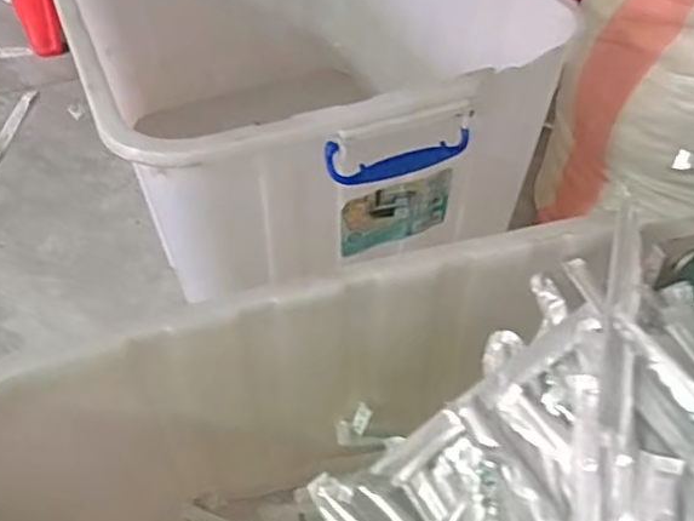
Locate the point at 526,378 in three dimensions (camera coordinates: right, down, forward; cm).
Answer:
(15.3, 9.9, 61.1)

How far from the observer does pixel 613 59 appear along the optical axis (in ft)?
3.221

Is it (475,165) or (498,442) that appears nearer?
(498,442)

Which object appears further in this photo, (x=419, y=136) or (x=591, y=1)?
(x=591, y=1)

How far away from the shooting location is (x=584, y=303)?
0.634 metres

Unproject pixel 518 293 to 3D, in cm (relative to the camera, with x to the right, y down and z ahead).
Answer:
(16.8, 3.1, 69.2)

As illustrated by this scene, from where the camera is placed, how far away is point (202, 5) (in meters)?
1.337

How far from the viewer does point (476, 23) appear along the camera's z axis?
1019 millimetres

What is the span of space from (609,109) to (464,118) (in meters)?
0.358

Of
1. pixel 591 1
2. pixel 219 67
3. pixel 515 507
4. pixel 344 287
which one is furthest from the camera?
pixel 219 67

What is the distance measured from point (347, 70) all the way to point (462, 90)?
0.801 m

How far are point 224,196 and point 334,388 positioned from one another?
23.7 cm

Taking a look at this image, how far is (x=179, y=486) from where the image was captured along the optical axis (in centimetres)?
77.8

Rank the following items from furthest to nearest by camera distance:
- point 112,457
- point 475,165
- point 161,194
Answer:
point 475,165 > point 161,194 > point 112,457

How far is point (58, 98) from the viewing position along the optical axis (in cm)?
146.6

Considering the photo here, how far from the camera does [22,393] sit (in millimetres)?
587

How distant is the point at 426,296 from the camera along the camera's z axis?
2.183ft

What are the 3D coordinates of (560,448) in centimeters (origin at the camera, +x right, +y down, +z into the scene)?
(16.7, 14.5, 56.4)

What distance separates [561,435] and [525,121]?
437 millimetres

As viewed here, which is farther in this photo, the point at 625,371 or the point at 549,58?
the point at 549,58

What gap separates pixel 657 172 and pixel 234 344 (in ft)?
2.249

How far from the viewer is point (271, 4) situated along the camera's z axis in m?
1.382

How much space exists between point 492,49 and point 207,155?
0.497m
